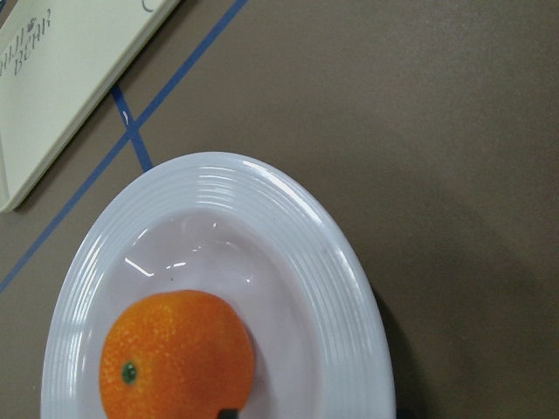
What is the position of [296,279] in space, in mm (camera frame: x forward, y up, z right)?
(172, -31, 7)

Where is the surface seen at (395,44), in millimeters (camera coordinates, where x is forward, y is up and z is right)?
(205, 83, 58)

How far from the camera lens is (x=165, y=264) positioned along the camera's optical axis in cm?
23.8

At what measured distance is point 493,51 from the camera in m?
0.178

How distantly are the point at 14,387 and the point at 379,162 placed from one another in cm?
34.9

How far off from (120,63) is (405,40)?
23.4 centimetres

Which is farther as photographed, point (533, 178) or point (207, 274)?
point (207, 274)

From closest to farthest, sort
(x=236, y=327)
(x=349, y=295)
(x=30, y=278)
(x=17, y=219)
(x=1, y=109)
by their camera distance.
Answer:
1. (x=349, y=295)
2. (x=236, y=327)
3. (x=30, y=278)
4. (x=17, y=219)
5. (x=1, y=109)

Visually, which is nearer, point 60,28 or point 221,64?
point 221,64

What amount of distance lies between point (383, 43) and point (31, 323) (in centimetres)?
34.7

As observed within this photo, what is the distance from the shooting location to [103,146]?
336 millimetres

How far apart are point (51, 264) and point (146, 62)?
188 millimetres

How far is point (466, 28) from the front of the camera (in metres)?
0.186

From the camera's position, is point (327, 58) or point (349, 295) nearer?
point (349, 295)

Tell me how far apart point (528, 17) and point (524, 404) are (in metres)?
0.157

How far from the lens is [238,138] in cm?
25.2

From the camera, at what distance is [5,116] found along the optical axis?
46.3 centimetres

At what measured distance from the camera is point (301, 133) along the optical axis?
22.6cm

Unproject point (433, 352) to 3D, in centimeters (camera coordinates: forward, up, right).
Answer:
(16.5, -5.9, 6.3)

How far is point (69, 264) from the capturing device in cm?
32.8

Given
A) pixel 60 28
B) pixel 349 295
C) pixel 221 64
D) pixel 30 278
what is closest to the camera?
pixel 349 295

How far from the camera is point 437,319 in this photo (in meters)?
0.167

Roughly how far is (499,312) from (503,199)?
1.76 inches
